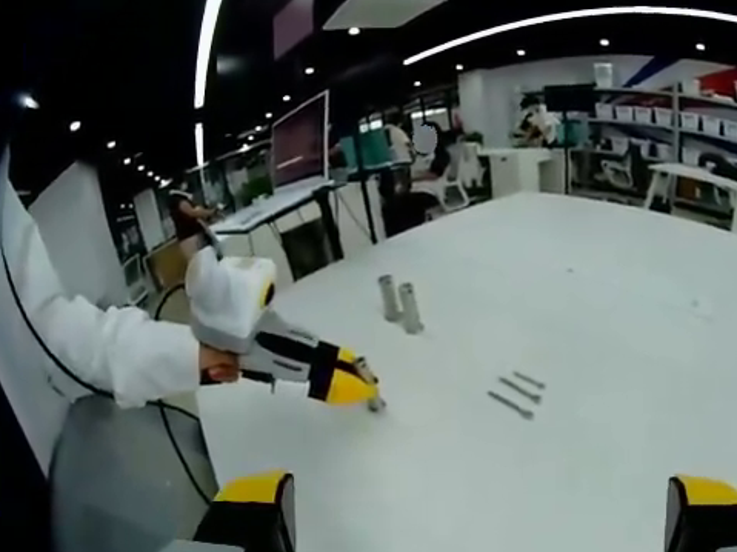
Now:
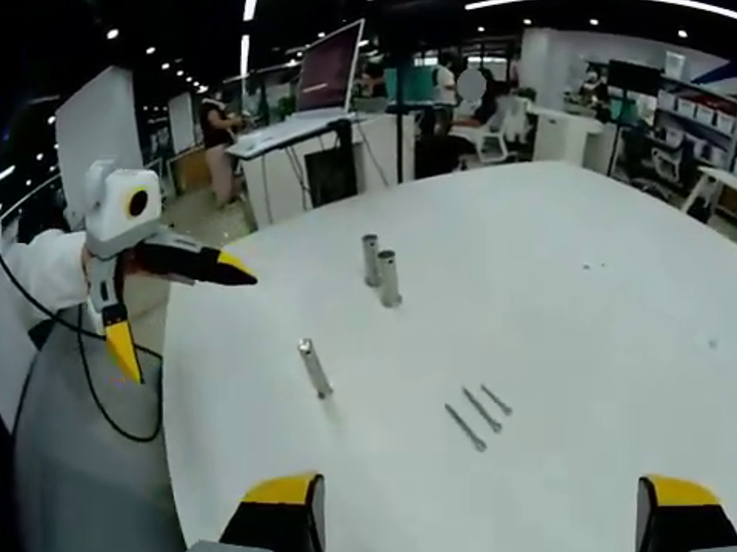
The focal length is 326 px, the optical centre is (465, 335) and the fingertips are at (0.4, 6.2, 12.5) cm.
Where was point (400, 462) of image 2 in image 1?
[462, 442]
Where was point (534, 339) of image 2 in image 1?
[545, 330]
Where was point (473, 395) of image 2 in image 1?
[509, 380]
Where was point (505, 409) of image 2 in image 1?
[539, 385]
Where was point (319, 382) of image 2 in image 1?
[371, 400]
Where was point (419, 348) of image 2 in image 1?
[451, 357]
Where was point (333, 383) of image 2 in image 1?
[384, 398]
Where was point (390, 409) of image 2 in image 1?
[440, 406]
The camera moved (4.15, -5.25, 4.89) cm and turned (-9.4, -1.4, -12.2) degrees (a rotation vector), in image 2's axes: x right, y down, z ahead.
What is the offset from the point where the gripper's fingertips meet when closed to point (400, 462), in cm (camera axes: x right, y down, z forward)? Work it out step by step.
Same point in image 1: (462, 442)
Lens distortion: small
Corrected for the turn = (462, 442) rotated by (9.4, 1.4, 12.2) degrees = (454, 384)
Parallax in y = 384 - 462 = -78 px
Pixels from centre = 384 - 335 = 49 px
Depth = (focal length * move down - pixels from centre * move ahead) / parallax = (326 * (-5.25) - 49 * 4.89) / (-78) = (-1711.5 - 239.61) / (-78) = -1951.11 / (-78) = 25.0 cm
Right of the camera ~ -5.3 cm
Down from the camera ~ 10.4 cm
From the fingertips = (right, down, depth) - fingertips = (-5.3, 10.4, 25.0) - (0.4, 6.2, 12.5) = (-5.7, 4.2, 12.5) cm
Would closing now pinch that exact spot? no
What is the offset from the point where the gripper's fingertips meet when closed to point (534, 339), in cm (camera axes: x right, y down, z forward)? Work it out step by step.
Same point in image 1: (545, 330)
Lens distortion: small
Corrected for the turn = (545, 330) rotated by (9.4, 1.4, 12.2) degrees = (559, 294)
Parallax in y = 294 - 339 = -45 px
Pixels from centre = 294 - 335 = -41 px
Depth = (focal length * move down - pixels from centre * move ahead) / parallax = (326 * (-5.25) - (-41) * 4.89) / (-45) = (-1711.5 - (-200.49)) / (-45) = -1511.01 / (-45) = 33.6 cm
Right of the camera = (x - centre x) * depth / focal length = (534 - 465) * 33.6 / 326 = 7.1 cm
Down from the camera = (y - centre y) * depth / focal length = (339 - 335) * 33.6 / 326 = 0.4 cm
From the fingertips = (right, down, depth) - fingertips = (7.1, 0.4, 33.6) - (0.4, 6.2, 12.5) = (6.7, -5.8, 21.1) cm
Would closing now pinch that exact spot? no
